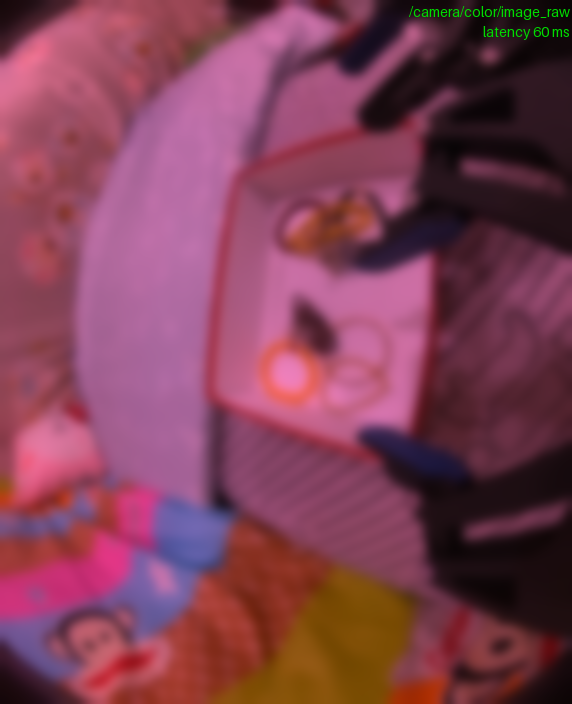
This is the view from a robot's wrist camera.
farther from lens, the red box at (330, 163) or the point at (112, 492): point at (112, 492)
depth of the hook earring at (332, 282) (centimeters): 23.5
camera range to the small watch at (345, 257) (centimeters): 21.1
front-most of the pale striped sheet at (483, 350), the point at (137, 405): pale striped sheet at (483, 350)
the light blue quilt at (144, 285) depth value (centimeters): 40.4
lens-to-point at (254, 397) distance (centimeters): 26.2
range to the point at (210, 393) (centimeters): 24.5
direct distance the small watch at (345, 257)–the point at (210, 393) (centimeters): 17.1
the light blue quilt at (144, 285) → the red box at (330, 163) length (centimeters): 35.1
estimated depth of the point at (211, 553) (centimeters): 27.9
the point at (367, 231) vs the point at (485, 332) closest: point at (485, 332)
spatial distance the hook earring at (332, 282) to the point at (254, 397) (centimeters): 13.2
